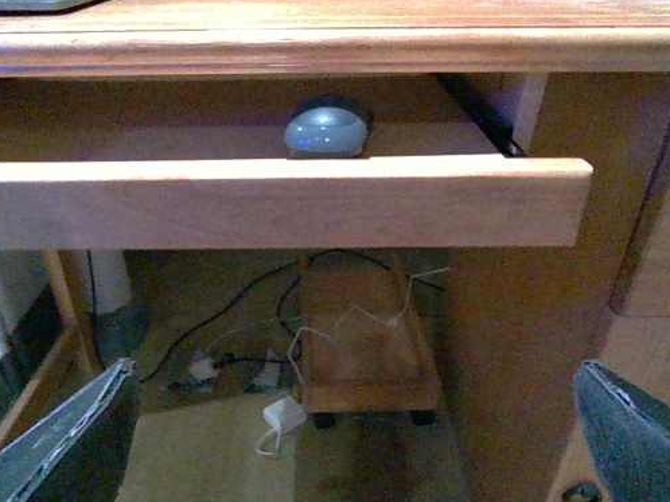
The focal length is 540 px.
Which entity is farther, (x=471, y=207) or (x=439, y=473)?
(x=439, y=473)

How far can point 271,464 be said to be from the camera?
0.965 m

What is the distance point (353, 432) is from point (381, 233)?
0.807 m

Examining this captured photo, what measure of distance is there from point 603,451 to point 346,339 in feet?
3.504

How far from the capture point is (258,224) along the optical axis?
0.301 metres

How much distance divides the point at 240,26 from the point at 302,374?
898 millimetres

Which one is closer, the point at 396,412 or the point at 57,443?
the point at 57,443

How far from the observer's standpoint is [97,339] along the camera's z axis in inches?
47.28

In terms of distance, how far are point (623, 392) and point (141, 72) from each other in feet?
1.059

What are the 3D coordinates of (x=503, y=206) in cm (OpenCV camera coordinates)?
(9.3, -2.4, 30.1)

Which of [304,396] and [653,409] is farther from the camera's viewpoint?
[304,396]

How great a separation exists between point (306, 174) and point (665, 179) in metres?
0.274

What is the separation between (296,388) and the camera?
1128 millimetres

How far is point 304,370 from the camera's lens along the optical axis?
1069mm

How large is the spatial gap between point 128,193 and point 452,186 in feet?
0.580

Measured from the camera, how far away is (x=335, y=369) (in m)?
1.075

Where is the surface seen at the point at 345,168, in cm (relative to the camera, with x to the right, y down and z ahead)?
(0.5, -4.5, 29.6)

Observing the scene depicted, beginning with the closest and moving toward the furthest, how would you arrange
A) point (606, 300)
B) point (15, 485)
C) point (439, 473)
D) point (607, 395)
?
point (15, 485), point (607, 395), point (606, 300), point (439, 473)

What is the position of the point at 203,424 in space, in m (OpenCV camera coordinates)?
(-0.260, 0.344, 1.042)

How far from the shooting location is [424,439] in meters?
1.015

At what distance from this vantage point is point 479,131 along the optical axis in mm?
368

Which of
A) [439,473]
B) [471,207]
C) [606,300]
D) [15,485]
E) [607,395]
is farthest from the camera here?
[439,473]

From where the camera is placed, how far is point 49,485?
6.9 cm
